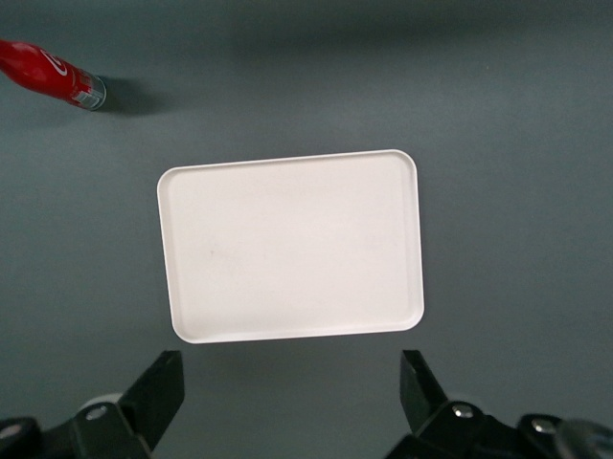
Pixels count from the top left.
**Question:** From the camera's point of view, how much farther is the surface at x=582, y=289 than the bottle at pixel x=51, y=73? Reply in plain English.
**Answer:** It's 10.0 centimetres farther away.

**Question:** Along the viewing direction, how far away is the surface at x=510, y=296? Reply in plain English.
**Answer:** 54.6 centimetres.

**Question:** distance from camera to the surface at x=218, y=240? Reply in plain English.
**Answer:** 54.7 centimetres or so.

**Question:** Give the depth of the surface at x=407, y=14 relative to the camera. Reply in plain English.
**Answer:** About 51.7 centimetres.

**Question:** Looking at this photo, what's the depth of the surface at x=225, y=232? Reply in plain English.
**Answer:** Looks like 54.6 centimetres.

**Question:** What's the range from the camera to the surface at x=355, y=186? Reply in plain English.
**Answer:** About 53.7 centimetres from the camera.

